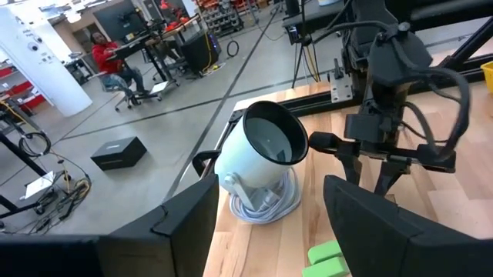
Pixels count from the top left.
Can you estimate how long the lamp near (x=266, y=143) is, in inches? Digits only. 8.0
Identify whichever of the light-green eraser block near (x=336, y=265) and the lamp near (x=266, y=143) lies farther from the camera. lamp
